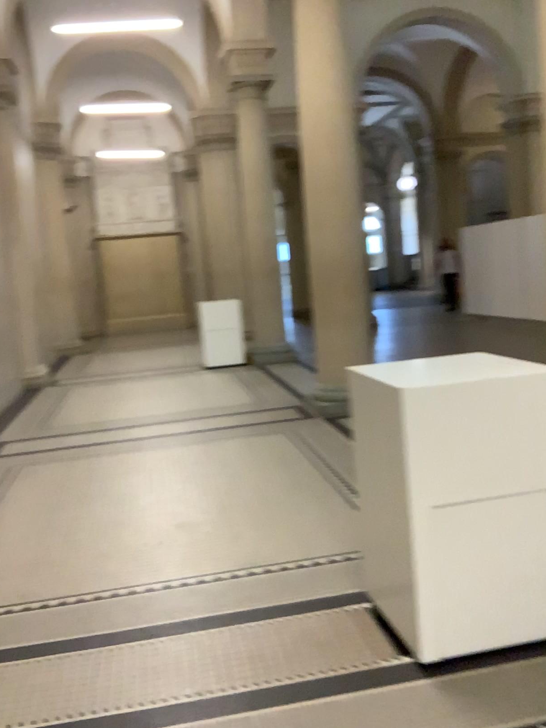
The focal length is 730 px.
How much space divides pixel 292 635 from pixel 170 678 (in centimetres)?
50

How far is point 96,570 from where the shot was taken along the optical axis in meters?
3.65

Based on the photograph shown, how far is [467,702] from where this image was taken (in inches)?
92.7

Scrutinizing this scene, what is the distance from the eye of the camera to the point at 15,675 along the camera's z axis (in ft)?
8.98

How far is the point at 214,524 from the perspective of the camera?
13.6ft

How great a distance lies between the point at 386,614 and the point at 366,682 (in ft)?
1.14

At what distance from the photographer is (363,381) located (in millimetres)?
2735

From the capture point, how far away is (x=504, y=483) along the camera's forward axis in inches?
100

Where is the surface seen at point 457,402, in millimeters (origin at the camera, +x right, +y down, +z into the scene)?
(623, 129, 2458)

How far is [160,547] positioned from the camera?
387 cm

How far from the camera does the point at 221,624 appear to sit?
2987 millimetres

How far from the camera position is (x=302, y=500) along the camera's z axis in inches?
175

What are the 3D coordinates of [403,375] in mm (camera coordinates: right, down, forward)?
(469, 41, 2611)

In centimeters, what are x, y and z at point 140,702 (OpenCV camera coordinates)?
(-45, 115, 250)

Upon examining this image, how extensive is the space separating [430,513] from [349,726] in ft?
2.34
